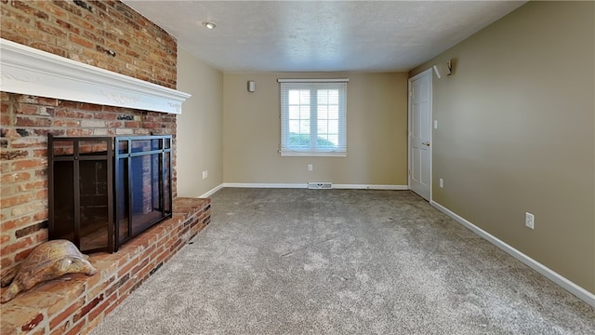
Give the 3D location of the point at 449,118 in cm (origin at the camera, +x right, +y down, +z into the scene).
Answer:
(195, -62, 371)

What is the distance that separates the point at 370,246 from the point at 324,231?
1.89 ft

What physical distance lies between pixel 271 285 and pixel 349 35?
8.92 feet

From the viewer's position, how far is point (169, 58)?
329 centimetres

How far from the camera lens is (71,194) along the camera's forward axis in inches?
71.6

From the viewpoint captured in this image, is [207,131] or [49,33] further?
[207,131]

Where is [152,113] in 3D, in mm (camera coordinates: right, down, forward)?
(-1427, -537, 2863)

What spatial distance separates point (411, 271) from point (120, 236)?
214cm

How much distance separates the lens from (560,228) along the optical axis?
2094 millimetres

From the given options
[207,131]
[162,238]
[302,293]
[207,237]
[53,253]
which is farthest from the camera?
[207,131]

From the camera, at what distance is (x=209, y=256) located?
2.48 metres

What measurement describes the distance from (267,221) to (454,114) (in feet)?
8.68

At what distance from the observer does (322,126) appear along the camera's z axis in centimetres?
546

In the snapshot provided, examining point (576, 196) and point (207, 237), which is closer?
point (576, 196)

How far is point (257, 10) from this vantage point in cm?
260

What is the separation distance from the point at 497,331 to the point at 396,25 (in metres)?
2.71

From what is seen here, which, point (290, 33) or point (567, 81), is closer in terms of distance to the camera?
point (567, 81)

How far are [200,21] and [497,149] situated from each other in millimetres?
3137

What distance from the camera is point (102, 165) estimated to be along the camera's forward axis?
1924mm

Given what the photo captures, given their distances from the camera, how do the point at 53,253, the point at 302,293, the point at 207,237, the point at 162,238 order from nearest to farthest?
the point at 53,253, the point at 302,293, the point at 162,238, the point at 207,237

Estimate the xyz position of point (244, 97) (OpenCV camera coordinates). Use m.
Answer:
(-1.00, -1.34, 5.53)

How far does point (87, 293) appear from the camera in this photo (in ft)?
5.05

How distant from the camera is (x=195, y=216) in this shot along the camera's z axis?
298 cm
